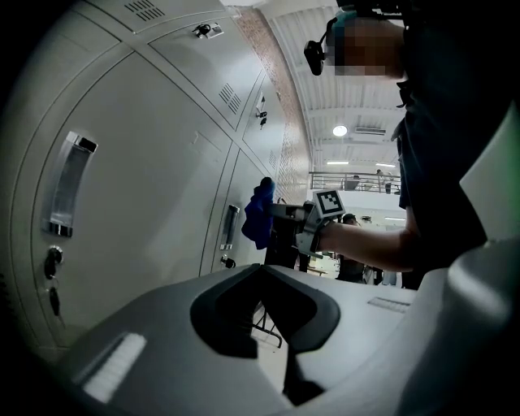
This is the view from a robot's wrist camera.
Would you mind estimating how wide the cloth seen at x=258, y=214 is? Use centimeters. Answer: Around 6.9 cm
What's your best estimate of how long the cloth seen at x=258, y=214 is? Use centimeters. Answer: Around 15.9 cm
